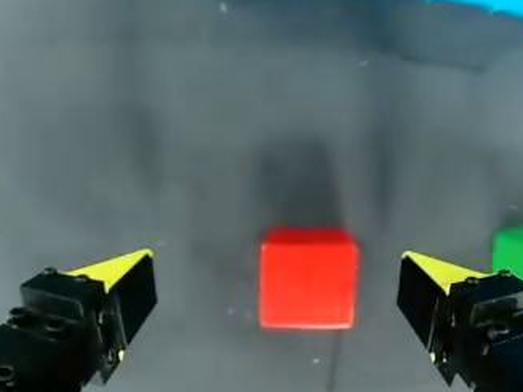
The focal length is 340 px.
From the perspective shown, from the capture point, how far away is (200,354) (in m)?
0.14

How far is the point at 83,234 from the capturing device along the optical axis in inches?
5.46

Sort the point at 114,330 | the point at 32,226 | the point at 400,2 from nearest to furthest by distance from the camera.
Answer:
the point at 114,330
the point at 400,2
the point at 32,226

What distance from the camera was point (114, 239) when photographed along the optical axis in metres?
0.14

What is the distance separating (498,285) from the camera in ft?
0.23

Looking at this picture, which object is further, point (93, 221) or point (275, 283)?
point (93, 221)

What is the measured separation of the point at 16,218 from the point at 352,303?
15.9 cm

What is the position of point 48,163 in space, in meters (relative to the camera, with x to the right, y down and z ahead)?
(-0.101, -0.011, 0.137)

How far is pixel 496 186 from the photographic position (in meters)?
0.12

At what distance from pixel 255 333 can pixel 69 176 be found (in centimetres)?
10.6

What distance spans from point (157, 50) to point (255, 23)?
0.04 m

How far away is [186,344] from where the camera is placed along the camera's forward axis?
13.9 centimetres

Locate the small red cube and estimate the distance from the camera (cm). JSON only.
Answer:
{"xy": [309, 280], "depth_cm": 10.2}

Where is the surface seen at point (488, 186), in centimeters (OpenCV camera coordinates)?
(9.7, 0.0, 12.2)

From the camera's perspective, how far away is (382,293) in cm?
12.9

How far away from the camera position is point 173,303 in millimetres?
137

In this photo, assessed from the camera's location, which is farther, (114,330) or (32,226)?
(32,226)

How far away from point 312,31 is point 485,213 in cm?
10.8
